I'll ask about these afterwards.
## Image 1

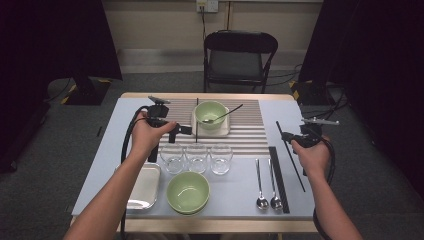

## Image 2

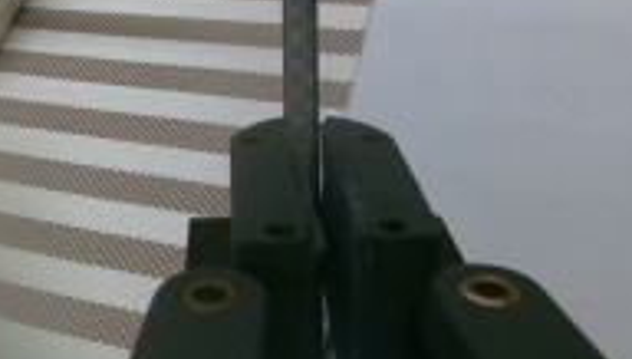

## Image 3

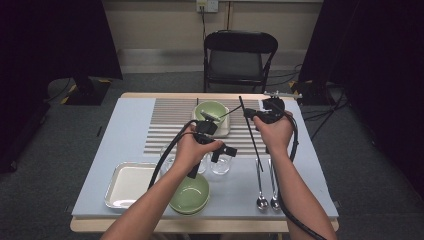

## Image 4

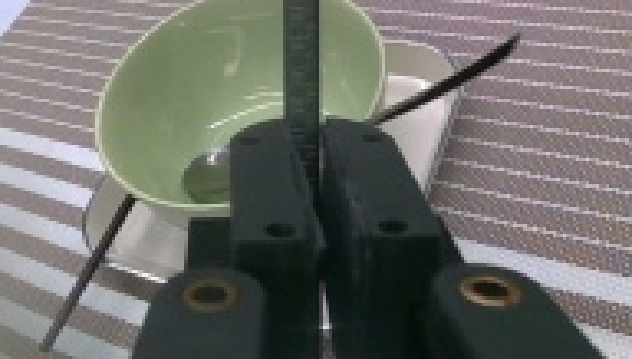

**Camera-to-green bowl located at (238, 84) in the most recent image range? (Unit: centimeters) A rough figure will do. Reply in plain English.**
It's about 34 centimeters away.

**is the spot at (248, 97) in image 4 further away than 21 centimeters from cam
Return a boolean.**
True

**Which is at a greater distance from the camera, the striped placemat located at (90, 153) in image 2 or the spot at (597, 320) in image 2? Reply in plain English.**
The striped placemat located at (90, 153) in image 2 is farther.

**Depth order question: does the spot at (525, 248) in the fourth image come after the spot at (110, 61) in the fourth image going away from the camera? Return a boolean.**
False

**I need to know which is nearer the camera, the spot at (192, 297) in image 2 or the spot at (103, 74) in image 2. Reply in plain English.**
Should be the spot at (192, 297) in image 2.

